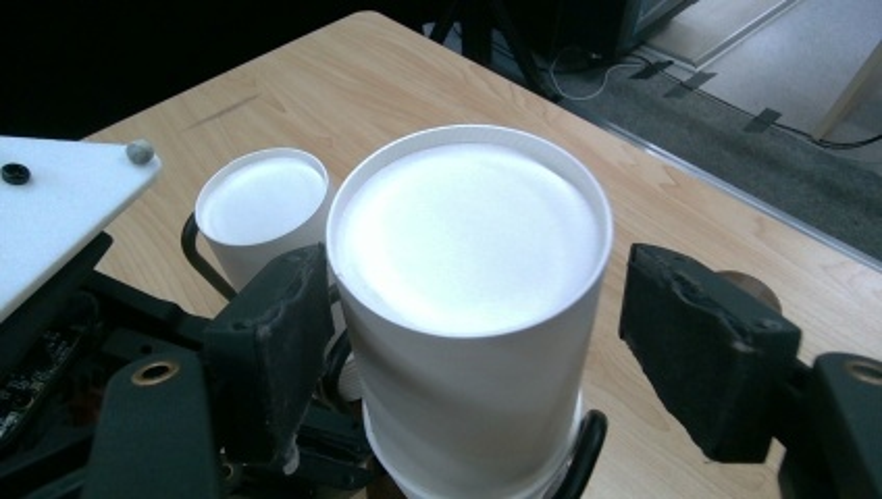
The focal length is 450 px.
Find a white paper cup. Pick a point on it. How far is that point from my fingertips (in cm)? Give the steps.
Where the fingertips would meet: at (475, 275), depth: about 11.2 cm
White paper cup: at (469, 219), depth: about 9.1 cm
Forward = object depth - fingertip depth = 9.1 - 11.2 = -2.1 cm
Right of the fingertips: about -0.3 cm
Down from the fingertips: about -1.2 cm
Straight-line distance = sqrt(forward^2 + right^2 + down^2) = sqrt((-2.1)^2 + (-0.3)^2 + (-1.2)^2) = 2.4 cm
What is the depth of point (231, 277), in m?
0.183
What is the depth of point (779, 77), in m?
1.491
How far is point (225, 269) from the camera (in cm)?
18.0
